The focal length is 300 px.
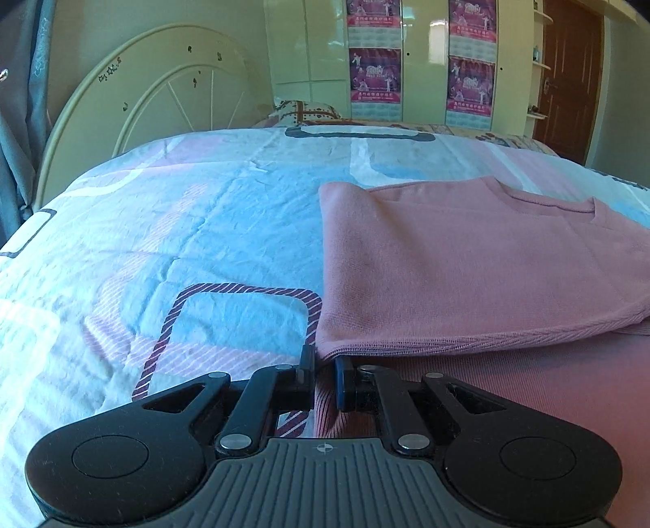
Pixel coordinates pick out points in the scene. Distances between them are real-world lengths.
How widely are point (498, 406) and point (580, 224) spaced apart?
31.7 centimetres

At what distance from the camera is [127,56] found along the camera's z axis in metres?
0.59

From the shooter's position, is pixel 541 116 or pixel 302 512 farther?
pixel 541 116

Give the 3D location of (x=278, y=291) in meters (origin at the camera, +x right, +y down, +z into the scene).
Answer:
(-0.032, 0.007, 0.204)

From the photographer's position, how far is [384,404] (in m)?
0.08

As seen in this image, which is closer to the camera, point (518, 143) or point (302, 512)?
point (302, 512)

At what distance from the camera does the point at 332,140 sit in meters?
0.43

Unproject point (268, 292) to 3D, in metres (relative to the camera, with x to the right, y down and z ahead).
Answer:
(-0.039, 0.007, 0.203)

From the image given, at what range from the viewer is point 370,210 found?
0.23 m

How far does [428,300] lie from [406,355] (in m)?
0.05

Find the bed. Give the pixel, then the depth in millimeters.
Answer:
(203, 228), 265 millimeters

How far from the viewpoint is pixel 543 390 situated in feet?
0.41

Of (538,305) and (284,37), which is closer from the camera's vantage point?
(538,305)

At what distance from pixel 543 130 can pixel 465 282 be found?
3357 mm

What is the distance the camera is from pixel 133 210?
29.7 centimetres

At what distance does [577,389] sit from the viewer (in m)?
0.12

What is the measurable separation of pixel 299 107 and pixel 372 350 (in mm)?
1614

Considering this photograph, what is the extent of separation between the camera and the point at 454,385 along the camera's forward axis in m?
0.09
